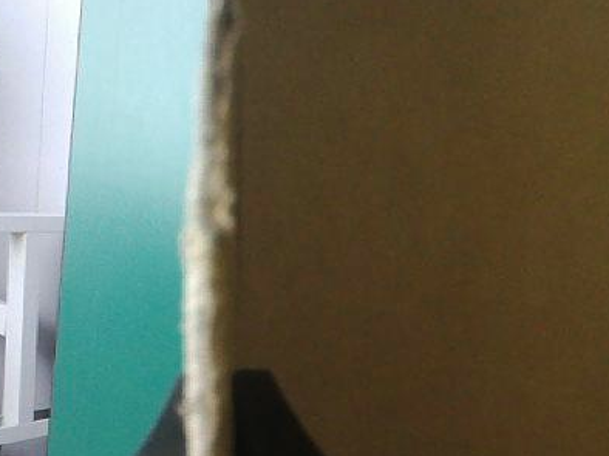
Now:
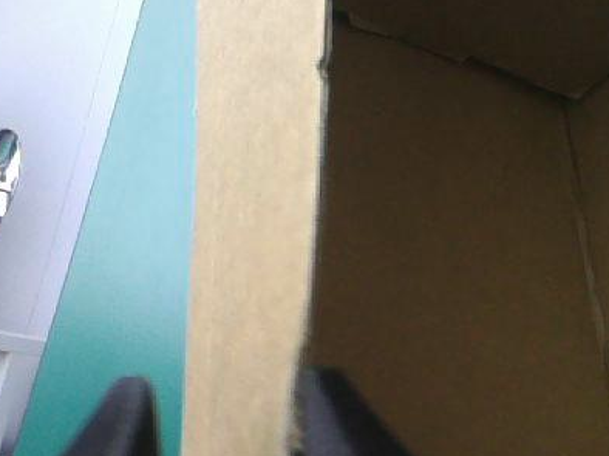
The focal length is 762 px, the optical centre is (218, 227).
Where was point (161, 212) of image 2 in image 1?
[181, 24]
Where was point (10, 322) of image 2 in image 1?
[17, 202]
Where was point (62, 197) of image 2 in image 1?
[42, 63]
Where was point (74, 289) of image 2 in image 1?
[92, 141]
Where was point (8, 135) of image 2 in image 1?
out of view
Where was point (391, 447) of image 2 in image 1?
on the gripper
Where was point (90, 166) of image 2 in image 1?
[64, 23]
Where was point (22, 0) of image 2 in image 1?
out of view
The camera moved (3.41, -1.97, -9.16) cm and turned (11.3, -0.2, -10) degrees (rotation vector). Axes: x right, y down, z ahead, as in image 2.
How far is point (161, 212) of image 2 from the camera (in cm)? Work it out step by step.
Match in image 1: (181, 24)
Lens distortion: small
Corrected for the turn = (181, 24) rotated by (-11.3, 0.2, 10) degrees = (207, 175)
Disparity in x = 207 - 161 = 46 px
Pixels from centre = 207 - 218 = -11 px
Depth = (focal length · move right - pixels from centre · move ahead) / disparity = (762 · 3.41 - (-11) · (-9.16)) / 46 = (2598.42 - 100.76) / 46 = 2497.66 / 46 = 54.3 cm
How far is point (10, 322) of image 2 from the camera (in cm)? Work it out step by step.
Match in image 1: (17, 202)
Lens distortion: small
Corrected for the turn = (17, 202) rotated by (-11.3, 0.2, 10) degrees = (12, 318)
Disparity in y = 318 - 322 = -4 px, too small to triangulate
Estimated depth ≈ 245.5 cm
